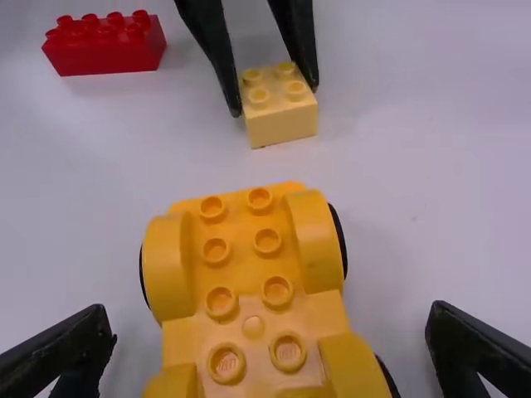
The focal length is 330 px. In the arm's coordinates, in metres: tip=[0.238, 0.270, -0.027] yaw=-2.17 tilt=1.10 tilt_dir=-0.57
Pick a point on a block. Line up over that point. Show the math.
Block: at (117, 43)
Going straight down, the gripper lands at: (268, 322)
Error right in the picture ≈ -0.085 m
Error up in the picture ≈ 0.155 m
Picture right, in the arm's axes = (cos(yaw), sin(yaw)) = (cos(-2.17), sin(-2.17)) = (-0.564, -0.826)
Picture up, in the arm's axes = (-sin(yaw), cos(yaw)) = (0.826, -0.564)
Move = error right × picture right + error up × picture up = -0.085 × (-0.564, -0.826) + 0.155 × (0.826, -0.564) = (0.176, -0.017) m
Target = tip + move = (0.238, 0.270) + (0.176, -0.017) = (0.414, 0.253) m
Length of the move = √(0.176² + (-0.017)²) = 0.177 m
Lined up to begin with (within 0.02 m)? 0.177 ≥ 0.02, so no
